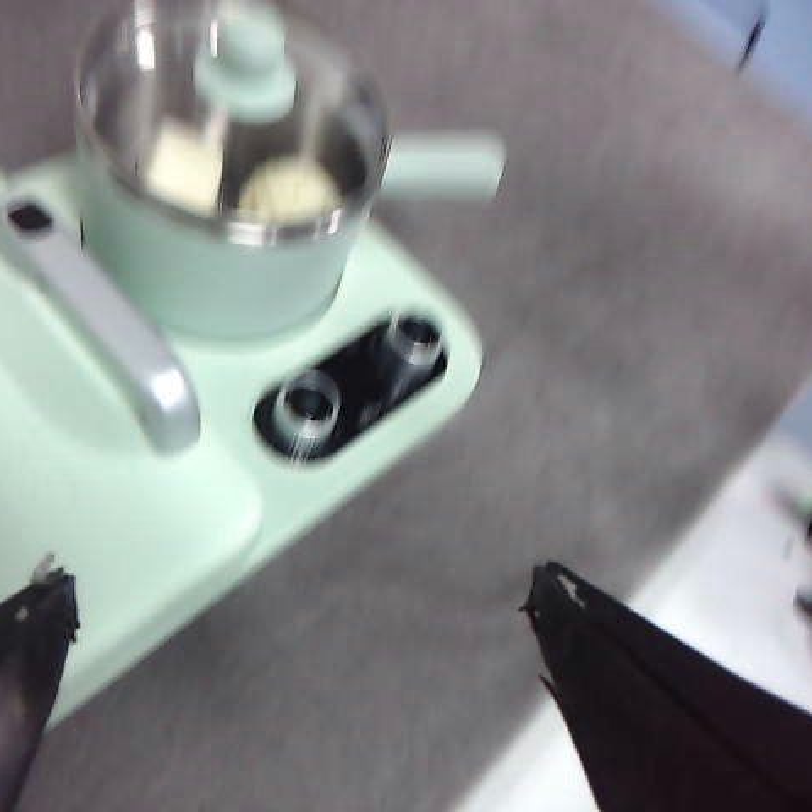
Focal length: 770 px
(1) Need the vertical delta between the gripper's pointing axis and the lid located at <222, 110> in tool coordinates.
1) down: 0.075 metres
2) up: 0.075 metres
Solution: 2
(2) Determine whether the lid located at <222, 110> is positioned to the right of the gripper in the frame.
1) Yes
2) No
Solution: 2
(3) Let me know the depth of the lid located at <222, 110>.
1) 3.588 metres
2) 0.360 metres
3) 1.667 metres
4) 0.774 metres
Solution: 2
